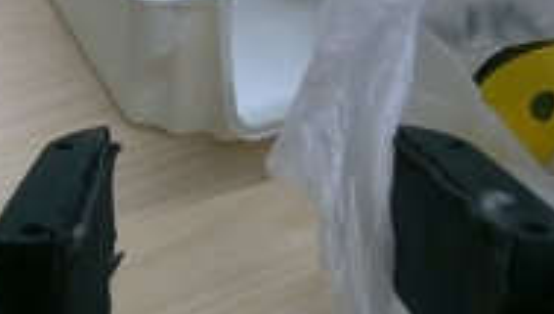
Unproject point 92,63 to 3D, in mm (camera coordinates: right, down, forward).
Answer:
(-91, -46, 305)

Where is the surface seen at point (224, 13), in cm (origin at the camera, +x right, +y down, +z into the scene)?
(-1.9, -5.2, 22.6)

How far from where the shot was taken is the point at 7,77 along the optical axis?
29.4 cm

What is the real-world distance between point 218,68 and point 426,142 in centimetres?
15.5

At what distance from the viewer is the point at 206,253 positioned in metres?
0.240

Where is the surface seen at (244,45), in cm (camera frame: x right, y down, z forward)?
(-1.8, -6.1, 34.5)

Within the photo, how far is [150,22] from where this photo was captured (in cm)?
22.3

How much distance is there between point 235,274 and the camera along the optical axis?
23.6 cm

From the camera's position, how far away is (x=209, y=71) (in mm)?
248

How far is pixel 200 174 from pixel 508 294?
204 mm

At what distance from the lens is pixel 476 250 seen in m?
0.080

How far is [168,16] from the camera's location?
0.729 ft

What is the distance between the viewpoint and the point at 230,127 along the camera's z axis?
0.261 meters

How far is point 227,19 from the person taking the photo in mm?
229

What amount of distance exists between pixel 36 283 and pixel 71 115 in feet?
0.740
